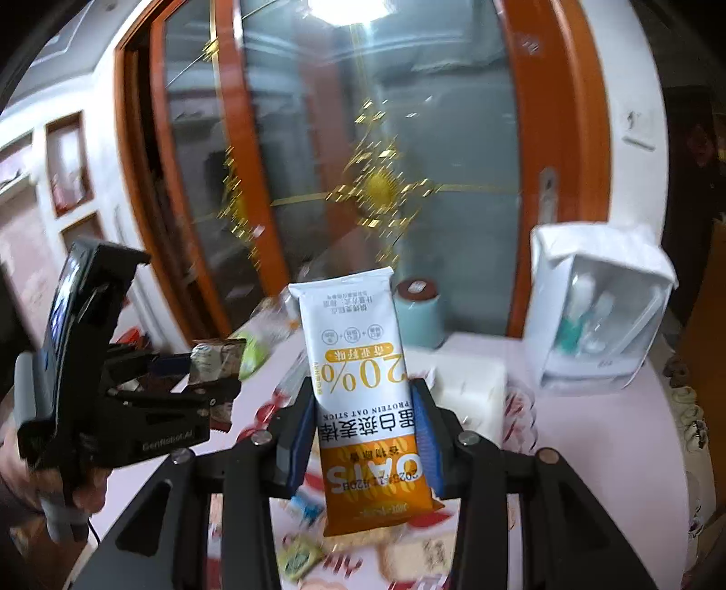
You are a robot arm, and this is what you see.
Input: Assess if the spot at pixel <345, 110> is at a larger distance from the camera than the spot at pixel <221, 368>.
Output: yes
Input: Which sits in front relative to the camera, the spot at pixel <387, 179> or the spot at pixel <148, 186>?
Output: the spot at pixel <387, 179>
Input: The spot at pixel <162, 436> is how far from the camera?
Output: 10.4 centimeters
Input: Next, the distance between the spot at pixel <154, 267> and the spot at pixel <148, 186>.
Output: 39.5 centimeters
